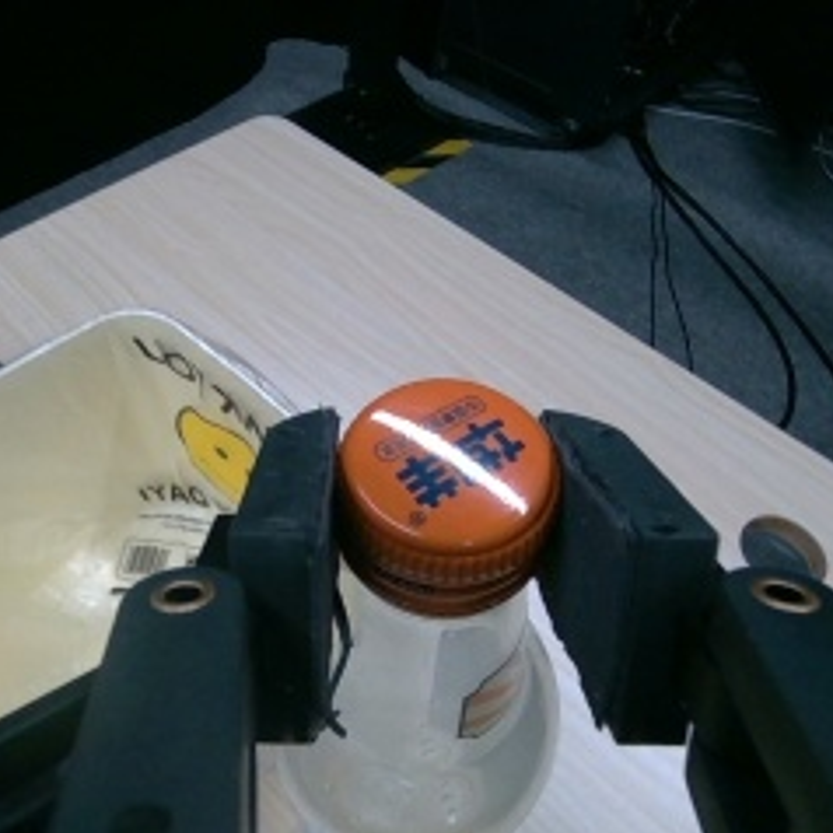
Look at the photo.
the orange cap width across:
2.4 centimetres
depth at the orange cap:
9.0 centimetres
estimated 3D distance, the orange cap at (449, 467) to the cream square plastic tub at (50, 488):
32.1 centimetres
farther from camera (the cream square plastic tub vs the bottle):
the cream square plastic tub
